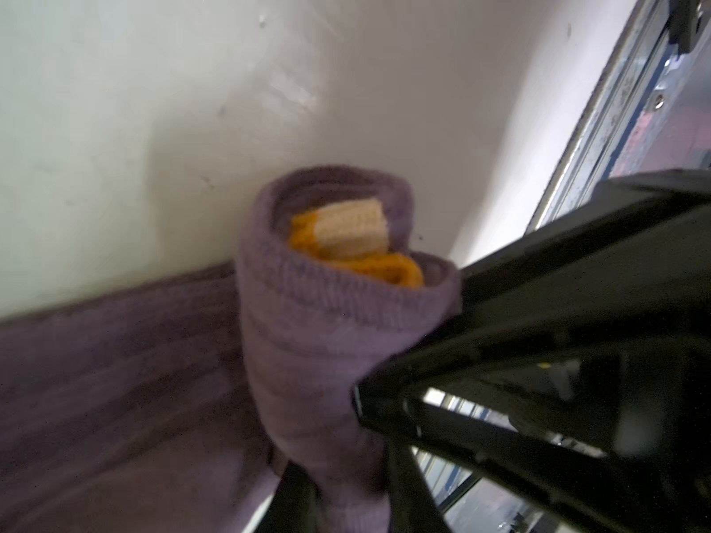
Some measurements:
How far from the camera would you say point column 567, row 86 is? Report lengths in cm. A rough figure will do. 14 cm
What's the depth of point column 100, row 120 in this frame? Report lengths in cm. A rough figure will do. 5 cm
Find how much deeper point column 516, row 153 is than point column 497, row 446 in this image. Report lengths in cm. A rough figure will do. 7 cm
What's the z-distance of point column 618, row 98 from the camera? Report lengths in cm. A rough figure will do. 18 cm
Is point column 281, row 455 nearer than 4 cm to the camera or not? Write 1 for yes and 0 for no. 0
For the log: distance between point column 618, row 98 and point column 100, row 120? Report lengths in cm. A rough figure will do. 25 cm
